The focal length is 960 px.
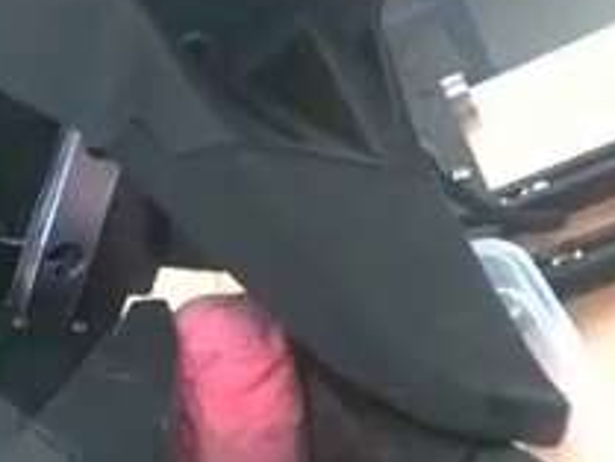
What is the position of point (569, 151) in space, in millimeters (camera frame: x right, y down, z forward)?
(130, -41, 512)

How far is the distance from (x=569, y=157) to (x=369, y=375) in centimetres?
44.8

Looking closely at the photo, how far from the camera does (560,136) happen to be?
1.724 feet

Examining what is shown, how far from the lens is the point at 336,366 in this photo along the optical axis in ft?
0.28

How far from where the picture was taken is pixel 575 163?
497 millimetres

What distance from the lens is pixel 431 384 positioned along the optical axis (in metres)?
0.08

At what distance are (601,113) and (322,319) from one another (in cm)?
47.0

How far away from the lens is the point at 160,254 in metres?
0.14

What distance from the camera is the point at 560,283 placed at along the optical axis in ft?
1.53

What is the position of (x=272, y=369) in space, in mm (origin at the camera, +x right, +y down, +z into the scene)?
(-4, 13, 93)

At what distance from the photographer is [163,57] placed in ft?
0.31

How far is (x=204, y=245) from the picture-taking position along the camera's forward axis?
9.4 centimetres

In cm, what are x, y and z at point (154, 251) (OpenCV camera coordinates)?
(-2.3, 0.3, 13.9)

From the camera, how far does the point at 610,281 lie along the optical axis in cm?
46.8

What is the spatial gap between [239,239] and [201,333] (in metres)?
0.01

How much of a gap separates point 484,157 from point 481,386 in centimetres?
46.4
